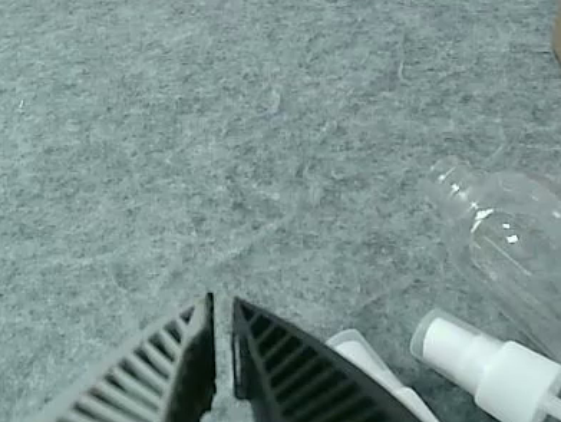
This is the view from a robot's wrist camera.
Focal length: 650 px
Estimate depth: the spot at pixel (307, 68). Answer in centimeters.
About 26.7 cm from the camera.

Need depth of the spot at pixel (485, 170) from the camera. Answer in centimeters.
About 22.3 cm from the camera.

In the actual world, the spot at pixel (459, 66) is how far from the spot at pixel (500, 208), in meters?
Just about 0.068 m.

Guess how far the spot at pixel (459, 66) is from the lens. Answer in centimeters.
Looks like 25.2 cm.

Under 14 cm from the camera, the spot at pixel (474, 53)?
no

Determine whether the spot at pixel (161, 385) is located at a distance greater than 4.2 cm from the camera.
yes

